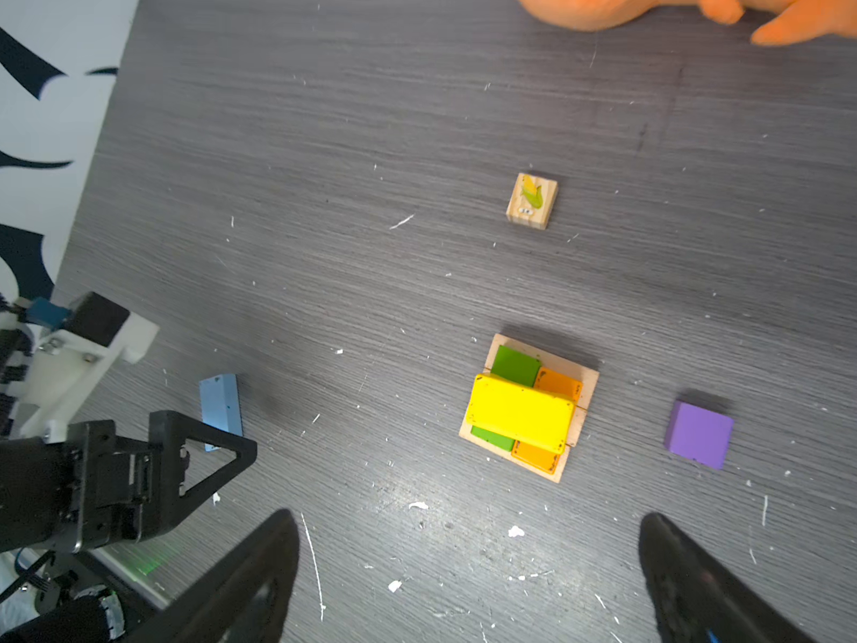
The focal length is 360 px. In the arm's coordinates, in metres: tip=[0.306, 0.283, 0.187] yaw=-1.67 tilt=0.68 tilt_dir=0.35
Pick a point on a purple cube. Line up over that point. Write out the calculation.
Purple cube: at (697, 434)
Spot straight below the gripper: (532, 446)
Error right in the picture ≈ 0.093 m
Error up in the picture ≈ 0.003 m
Picture right, in the arm's axes = (cos(yaw), sin(yaw)) = (cos(-1.67), sin(-1.67)) = (-0.099, -0.995)
Picture up, in the arm's axes = (-sin(yaw), cos(yaw)) = (0.995, -0.099)
Move = error right * picture right + error up * picture up = 0.093 * (-0.099, -0.995) + 0.003 * (0.995, -0.099) = (-0.006, -0.093) m
New position = tip + move = (0.306, 0.283) + (-0.006, -0.093) = (0.300, 0.190) m
Length of the move = sqrt((-0.006)^2 + (-0.093)^2) = 0.093 m
Lined up before moving (within 0.02 m)? 0.093 >= 0.02, so no
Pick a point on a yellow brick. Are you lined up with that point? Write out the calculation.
Yellow brick: at (519, 413)
Spot straight below the gripper: (532, 446)
Error right in the picture ≈ -0.008 m
Error up in the picture ≈ 0.016 m
Picture right, in the arm's axes = (cos(yaw), sin(yaw)) = (cos(-1.67), sin(-1.67)) = (-0.099, -0.995)
Picture up, in the arm's axes = (-sin(yaw), cos(yaw)) = (0.995, -0.099)
Move = error right * picture right + error up * picture up = -0.008 * (-0.099, -0.995) + 0.016 * (0.995, -0.099) = (0.017, 0.006) m
New position = tip + move = (0.306, 0.283) + (0.017, 0.006) = (0.323, 0.289) m
Length of the move = sqrt(0.017^2 + 0.006^2) = 0.018 m
Lined up (within 0.02 m)? 0.018 < 0.02, so yes
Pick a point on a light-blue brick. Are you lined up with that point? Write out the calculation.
Light-blue brick: at (221, 405)
Spot straight below the gripper: (532, 446)
Error right in the picture ≈ -0.283 m
Error up in the picture ≈ 0.013 m
Picture right, in the arm's axes = (cos(yaw), sin(yaw)) = (cos(-1.67), sin(-1.67)) = (-0.099, -0.995)
Picture up, in the arm's axes = (-sin(yaw), cos(yaw)) = (0.995, -0.099)
Move = error right * picture right + error up * picture up = -0.283 * (-0.099, -0.995) + 0.013 * (0.995, -0.099) = (0.041, 0.280) m
New position = tip + move = (0.306, 0.283) + (0.041, 0.280) = (0.347, 0.563) m
Length of the move = sqrt(0.041^2 + 0.280^2) = 0.283 m
Lined up (within 0.02 m)? 0.283 >= 0.02, so no
